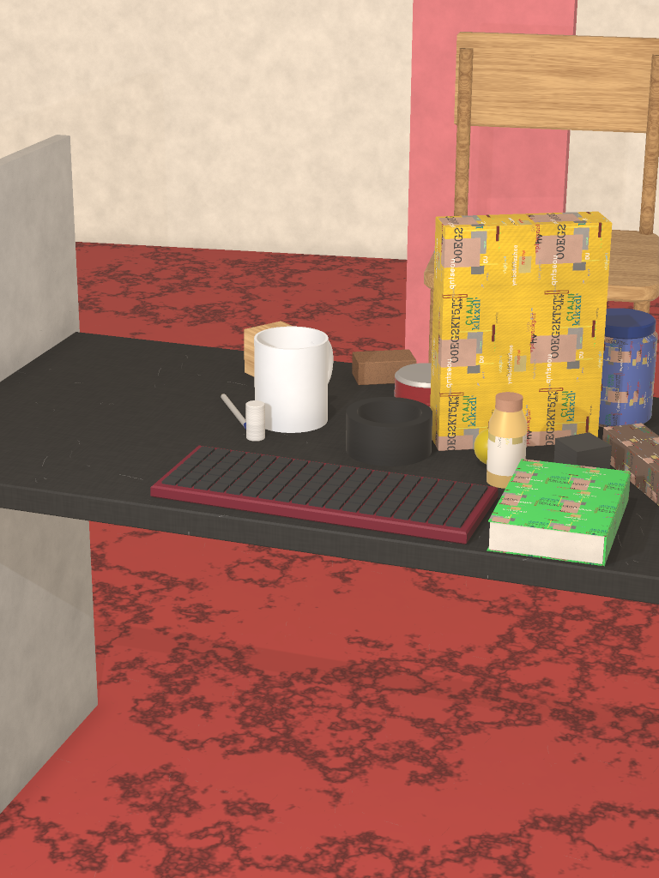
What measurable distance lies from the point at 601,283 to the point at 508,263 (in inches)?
4.47

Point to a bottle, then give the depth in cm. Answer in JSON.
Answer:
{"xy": [505, 439], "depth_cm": 191.9}

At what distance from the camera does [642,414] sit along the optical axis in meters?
2.11

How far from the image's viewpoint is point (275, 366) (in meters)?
2.07

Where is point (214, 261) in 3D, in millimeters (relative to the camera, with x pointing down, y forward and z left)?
(-514, 5031, 331)

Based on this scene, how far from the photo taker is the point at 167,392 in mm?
2225

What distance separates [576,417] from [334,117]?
3037 mm

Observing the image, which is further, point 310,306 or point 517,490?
point 310,306

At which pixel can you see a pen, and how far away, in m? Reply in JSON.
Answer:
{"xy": [234, 410], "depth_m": 2.147}

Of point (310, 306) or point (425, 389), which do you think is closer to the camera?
point (425, 389)

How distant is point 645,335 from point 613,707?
0.82 metres

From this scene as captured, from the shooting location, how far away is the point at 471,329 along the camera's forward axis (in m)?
1.99

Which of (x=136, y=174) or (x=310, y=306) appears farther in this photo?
(x=136, y=174)

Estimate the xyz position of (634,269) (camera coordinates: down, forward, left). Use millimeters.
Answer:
(-321, 3303, -578)

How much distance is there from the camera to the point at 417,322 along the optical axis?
407.7 cm

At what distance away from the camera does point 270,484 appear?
1.90 metres

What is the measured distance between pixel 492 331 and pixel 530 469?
185 millimetres

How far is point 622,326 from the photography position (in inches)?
81.43

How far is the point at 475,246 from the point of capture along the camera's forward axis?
195.7cm
